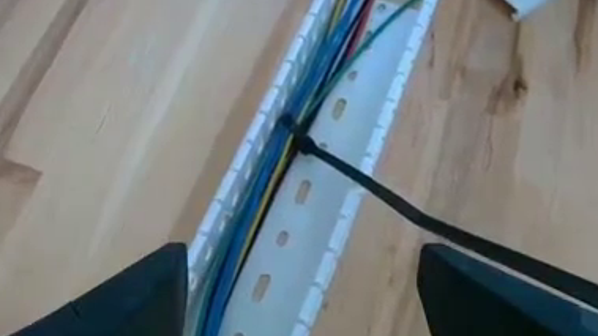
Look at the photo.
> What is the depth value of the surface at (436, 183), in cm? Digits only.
26.3
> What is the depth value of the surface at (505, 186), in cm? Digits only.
26.3
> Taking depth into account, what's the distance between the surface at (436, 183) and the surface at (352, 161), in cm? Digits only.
4.3
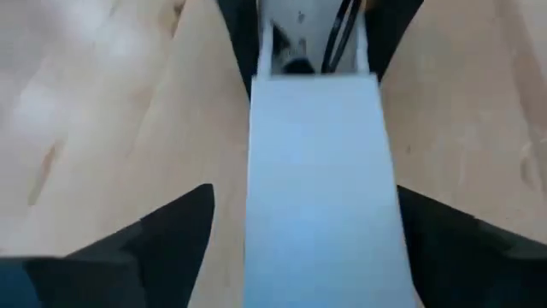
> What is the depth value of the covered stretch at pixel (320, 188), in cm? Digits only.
8.9
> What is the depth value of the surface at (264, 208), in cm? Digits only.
8.7
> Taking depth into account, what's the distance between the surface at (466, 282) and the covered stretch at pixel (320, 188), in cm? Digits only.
4.3
